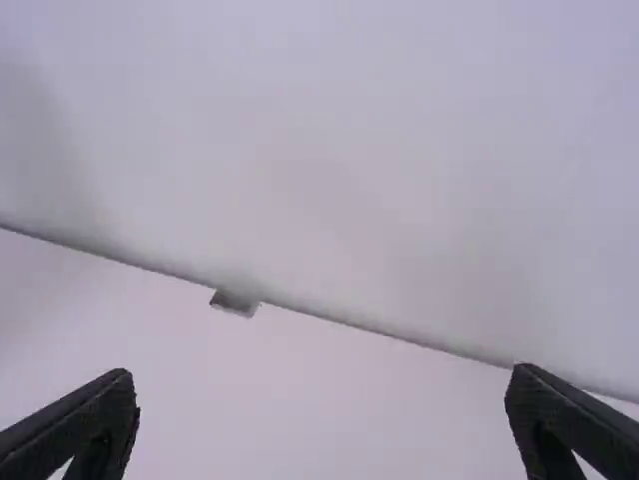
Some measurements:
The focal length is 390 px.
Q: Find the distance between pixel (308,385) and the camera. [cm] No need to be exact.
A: 46 cm
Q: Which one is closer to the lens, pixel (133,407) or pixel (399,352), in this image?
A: pixel (133,407)
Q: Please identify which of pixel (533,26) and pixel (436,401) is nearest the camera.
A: pixel (533,26)
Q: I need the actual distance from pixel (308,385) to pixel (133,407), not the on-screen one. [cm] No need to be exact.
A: 39 cm
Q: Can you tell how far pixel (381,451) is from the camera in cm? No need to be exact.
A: 41 cm
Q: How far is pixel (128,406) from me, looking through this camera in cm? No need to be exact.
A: 9 cm
